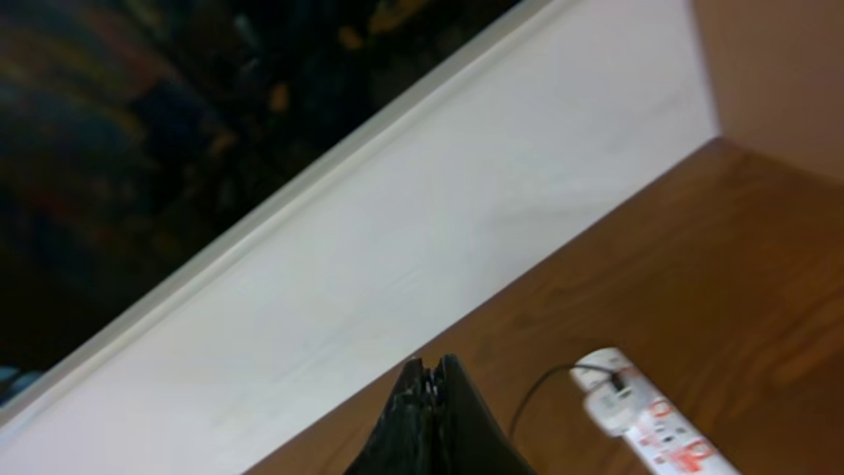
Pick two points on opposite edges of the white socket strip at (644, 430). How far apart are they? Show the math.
Actual span: about 6.8 cm
Endpoints: (629, 445), (671, 404)
Apparent span = sqrt((671 - 629)^2 + (445 - 404)^2) = 59 px
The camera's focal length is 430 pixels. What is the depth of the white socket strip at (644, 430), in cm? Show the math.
Distance from the camera = focal length * actual span / apparent span = 430 * 6.8 / 59 = 49.6 cm
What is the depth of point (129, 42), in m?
1.515
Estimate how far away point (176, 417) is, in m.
0.698
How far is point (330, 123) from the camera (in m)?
1.773
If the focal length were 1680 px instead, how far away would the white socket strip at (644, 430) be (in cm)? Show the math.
Distance from the camera = focal length * actual span / apparent span = 1680 * 6.8 / 59 = 193.6 cm
